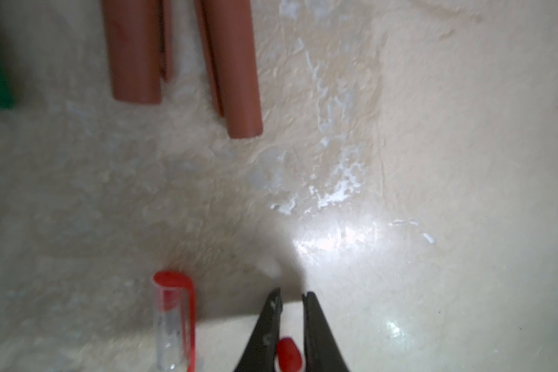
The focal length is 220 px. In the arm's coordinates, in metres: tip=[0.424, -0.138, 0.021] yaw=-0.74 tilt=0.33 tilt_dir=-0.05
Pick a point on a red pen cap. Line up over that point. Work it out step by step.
Red pen cap: pixel (289, 360)
Spot straight below the gripper: (294, 305)
Gap right in the image ≈ -0.008 m
Gap up in the image ≈ 0.001 m
Image right, in the arm's axes = (cos(yaw), sin(yaw)) = (cos(-0.74), sin(-0.74)) = (0.738, -0.674)
Image up, in the arm's axes = (-sin(yaw), cos(yaw)) = (0.674, 0.738)
Move = gap right × image right + gap up × image up = -0.008 × (0.738, -0.674) + 0.001 × (0.674, 0.738) = (-0.005, 0.006) m
Goal = tip + move = (0.424, -0.138) + (-0.005, 0.006) = (0.419, -0.132) m
Distance to move = √((-0.005)² + 0.006²) = 0.008 m
Lined up to begin with (within 0.02 m)? 0.008 < 0.02, so yes
